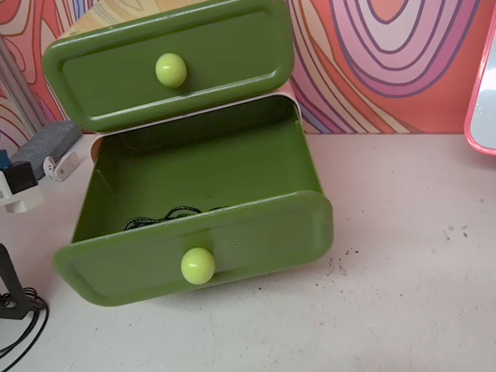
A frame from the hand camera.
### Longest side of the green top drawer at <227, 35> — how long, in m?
around 0.203 metres

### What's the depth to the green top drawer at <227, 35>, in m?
0.298 metres from the camera.

